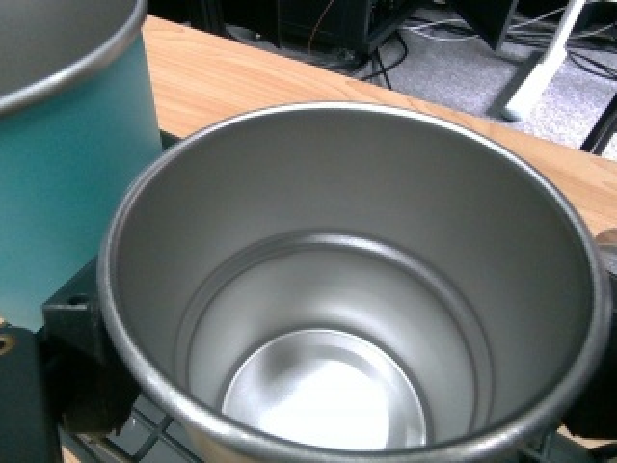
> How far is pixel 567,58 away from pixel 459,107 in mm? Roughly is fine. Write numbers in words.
Five hundred fifty-two millimetres.
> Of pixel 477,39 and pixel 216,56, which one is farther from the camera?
Pixel 477,39.
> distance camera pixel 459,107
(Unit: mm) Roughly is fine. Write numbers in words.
One thousand four hundred seventeen millimetres.
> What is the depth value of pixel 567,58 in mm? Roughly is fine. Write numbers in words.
One thousand six hundred seven millimetres.
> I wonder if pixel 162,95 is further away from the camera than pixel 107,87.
Yes.
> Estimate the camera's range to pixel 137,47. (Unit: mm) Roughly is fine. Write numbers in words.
Eighty-nine millimetres.
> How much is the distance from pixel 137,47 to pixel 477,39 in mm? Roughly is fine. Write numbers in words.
One thousand nine hundred thirty-four millimetres.
